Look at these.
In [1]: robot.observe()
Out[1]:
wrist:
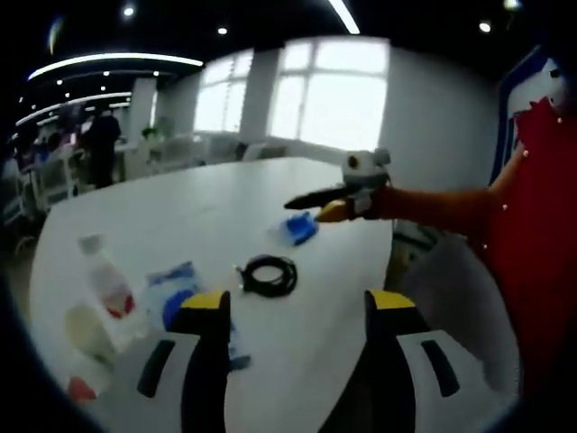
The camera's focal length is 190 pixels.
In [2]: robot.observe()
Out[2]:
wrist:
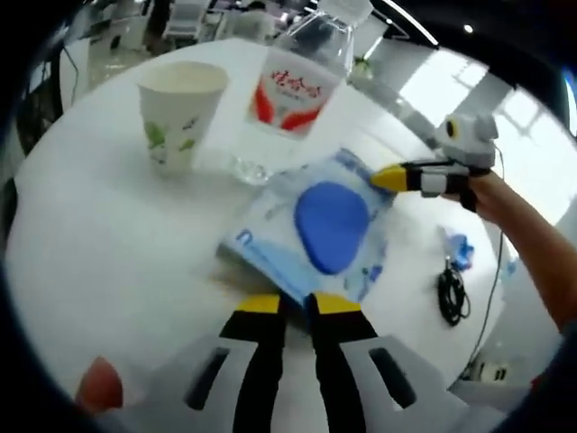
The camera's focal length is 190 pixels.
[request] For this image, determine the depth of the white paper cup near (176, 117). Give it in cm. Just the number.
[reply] 9.2
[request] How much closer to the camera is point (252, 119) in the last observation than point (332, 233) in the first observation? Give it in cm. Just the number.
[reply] 46.1
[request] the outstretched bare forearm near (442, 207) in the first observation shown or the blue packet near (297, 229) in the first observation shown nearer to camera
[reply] outstretched bare forearm
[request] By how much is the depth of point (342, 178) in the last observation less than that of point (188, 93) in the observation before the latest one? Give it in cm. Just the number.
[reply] 349.5
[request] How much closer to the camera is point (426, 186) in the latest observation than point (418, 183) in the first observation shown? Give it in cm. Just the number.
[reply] 181.1
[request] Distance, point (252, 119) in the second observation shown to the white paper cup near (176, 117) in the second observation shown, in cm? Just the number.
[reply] 5.3
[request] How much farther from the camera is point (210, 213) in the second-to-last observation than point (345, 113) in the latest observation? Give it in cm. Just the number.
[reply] 15.0
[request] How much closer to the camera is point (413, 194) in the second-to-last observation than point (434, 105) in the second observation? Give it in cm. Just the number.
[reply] 214.7
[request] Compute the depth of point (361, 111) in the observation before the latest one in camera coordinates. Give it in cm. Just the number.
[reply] 214.9
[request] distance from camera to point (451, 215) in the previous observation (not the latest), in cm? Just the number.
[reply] 27.8
